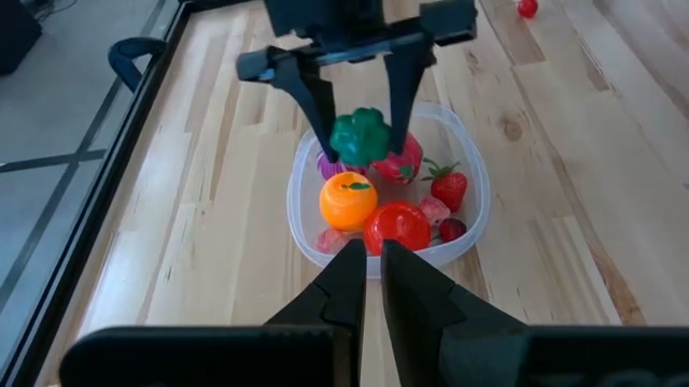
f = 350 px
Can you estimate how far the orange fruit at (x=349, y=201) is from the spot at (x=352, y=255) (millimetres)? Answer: 202 millimetres
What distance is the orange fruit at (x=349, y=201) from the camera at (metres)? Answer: 0.29 metres
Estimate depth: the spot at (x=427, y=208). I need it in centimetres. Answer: 30 centimetres
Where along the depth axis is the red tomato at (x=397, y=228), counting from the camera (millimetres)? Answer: 277 millimetres
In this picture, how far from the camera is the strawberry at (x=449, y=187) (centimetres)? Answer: 30 centimetres
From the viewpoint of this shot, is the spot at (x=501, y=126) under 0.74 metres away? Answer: Yes
